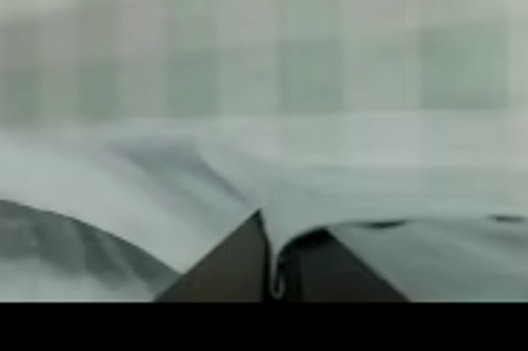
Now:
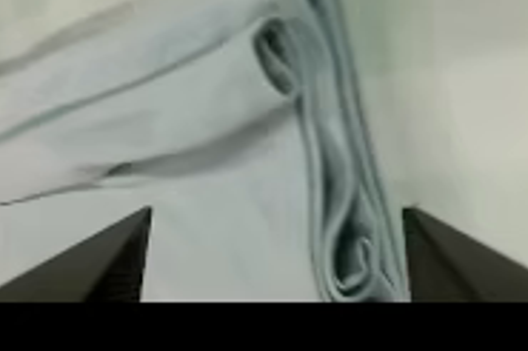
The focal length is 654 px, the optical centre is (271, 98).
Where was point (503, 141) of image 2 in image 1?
out of view
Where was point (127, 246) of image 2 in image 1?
on the gripper
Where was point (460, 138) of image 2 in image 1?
out of view
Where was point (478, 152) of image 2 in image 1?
out of view
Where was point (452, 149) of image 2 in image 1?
out of view
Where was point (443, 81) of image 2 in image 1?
out of view
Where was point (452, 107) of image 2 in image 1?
out of view
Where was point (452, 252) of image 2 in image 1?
on the gripper
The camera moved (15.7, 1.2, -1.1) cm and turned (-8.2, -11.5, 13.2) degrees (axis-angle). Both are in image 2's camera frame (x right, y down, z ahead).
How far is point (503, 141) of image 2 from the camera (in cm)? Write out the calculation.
Match in image 1: out of view, so can't triangulate
Estimated depth ~ 21.5 cm
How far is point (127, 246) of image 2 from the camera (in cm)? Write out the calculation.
Match in image 1: it moves with the camera, so can't triangulate
Estimated depth ~ 16.7 cm
